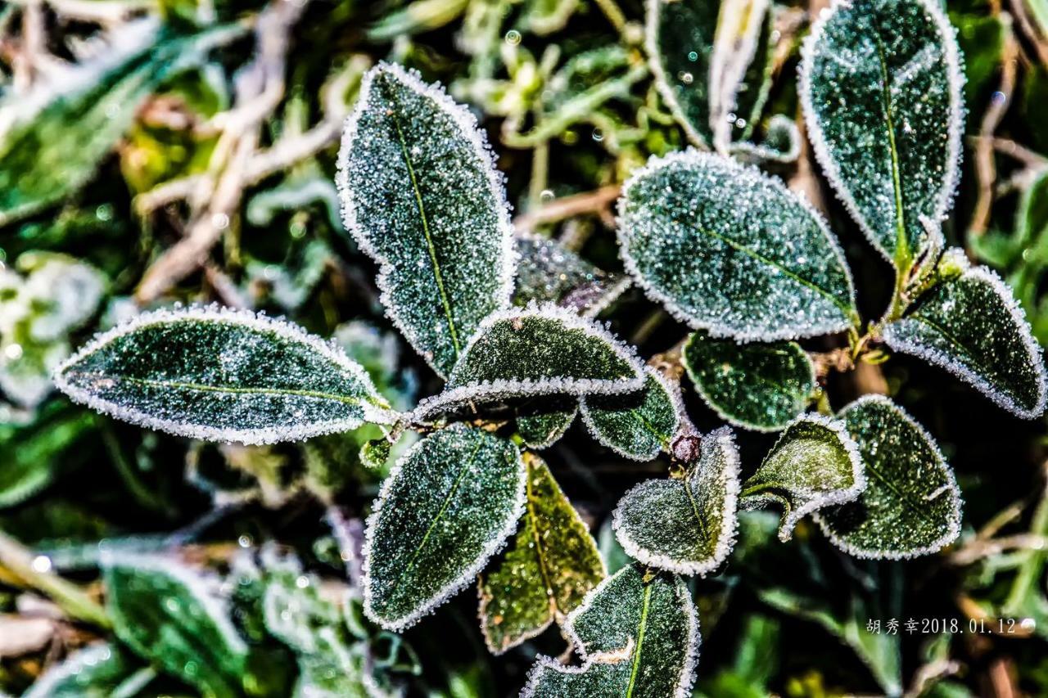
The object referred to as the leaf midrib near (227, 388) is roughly 0.037 m long.
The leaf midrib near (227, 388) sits 0.167 m from the camera.
